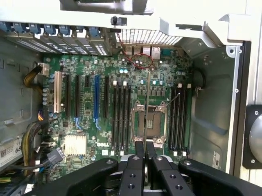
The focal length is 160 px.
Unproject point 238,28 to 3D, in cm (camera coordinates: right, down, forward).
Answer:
(13.5, -9.0, 19.9)

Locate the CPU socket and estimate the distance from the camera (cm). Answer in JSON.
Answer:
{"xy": [150, 122], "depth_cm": 35.7}

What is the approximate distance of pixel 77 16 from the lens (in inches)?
7.56

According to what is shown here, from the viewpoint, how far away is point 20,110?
28.8cm

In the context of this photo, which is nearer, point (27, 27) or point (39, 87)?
point (27, 27)

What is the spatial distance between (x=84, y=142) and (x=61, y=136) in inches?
2.08

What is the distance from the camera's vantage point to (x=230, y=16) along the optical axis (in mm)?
199

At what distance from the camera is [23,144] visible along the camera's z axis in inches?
10.58

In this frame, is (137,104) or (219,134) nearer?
(219,134)

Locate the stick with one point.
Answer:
(145, 110)

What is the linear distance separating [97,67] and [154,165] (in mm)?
281

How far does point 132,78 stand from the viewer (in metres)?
0.348

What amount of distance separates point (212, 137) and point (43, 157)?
332 mm

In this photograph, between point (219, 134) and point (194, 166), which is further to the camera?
point (219, 134)

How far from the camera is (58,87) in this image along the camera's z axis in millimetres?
336

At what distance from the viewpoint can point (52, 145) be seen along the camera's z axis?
1.154 feet

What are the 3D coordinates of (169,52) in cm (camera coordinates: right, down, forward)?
(8.5, -10.1, 34.6)

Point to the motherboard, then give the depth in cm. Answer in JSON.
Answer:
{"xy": [87, 114], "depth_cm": 35.1}

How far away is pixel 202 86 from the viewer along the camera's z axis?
12.28 inches

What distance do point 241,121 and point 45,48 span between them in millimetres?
341
